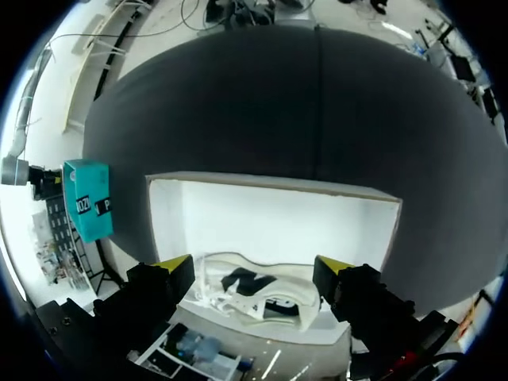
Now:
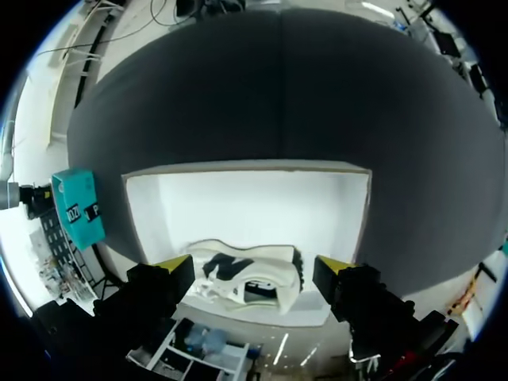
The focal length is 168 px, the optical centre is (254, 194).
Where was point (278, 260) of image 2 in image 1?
[300, 279]
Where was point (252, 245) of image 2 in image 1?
[273, 262]
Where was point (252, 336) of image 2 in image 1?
[244, 349]
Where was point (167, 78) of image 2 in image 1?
[201, 82]
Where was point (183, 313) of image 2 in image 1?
[179, 318]
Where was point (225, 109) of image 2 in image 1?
[262, 123]
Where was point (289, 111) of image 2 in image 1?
[326, 133]
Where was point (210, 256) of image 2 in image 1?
[230, 270]
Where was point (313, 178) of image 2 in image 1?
[342, 202]
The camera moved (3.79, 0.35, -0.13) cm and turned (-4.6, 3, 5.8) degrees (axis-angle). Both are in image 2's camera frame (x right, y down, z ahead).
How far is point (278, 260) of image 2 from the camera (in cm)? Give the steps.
In image 1: (300, 279)
Lens distortion: too large to triangulate
Estimated depth: about 27.7 cm
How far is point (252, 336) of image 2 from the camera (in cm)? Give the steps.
In image 1: (244, 349)
Lens distortion: too large to triangulate
Estimated depth: about 167.3 cm
